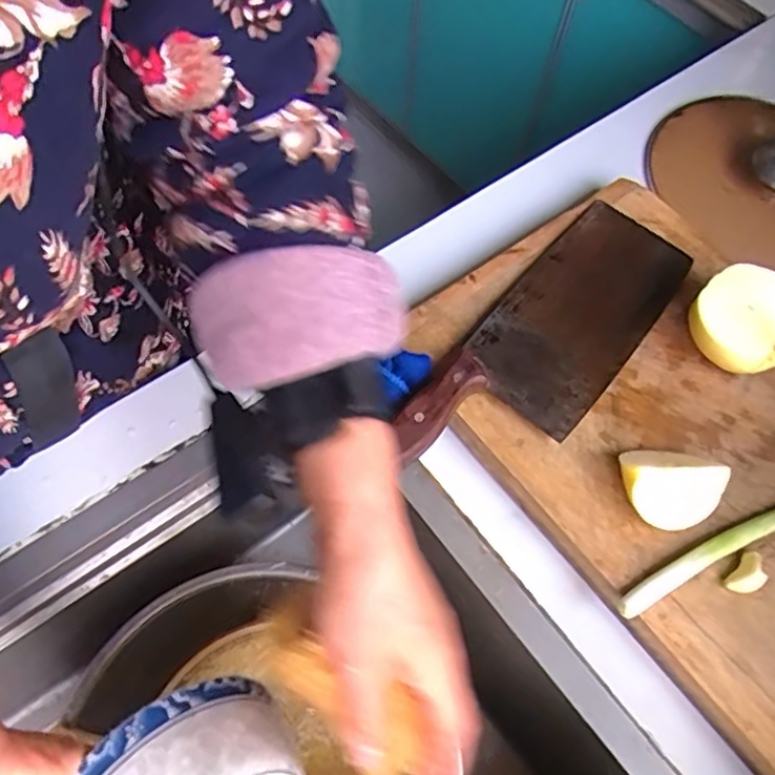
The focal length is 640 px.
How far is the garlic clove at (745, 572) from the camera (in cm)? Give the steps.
Opposite edges: (723, 579), (768, 579)
Real span ~ 2.9 cm
Apparent span = 768 - 723 = 45 px
Distance from the camera = focal length * real span / apparent span = 640 * 2.9 / 45 = 41.2 cm
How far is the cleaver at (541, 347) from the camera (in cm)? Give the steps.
Opposite edges: (634, 219), (404, 461)
Real span ~ 24.9 cm
Apparent span = sqrt((634 - 404)**2 + (461 - 219)**2) = 334 px
Distance from the camera = focal length * real span / apparent span = 640 * 24.9 / 334 = 47.7 cm
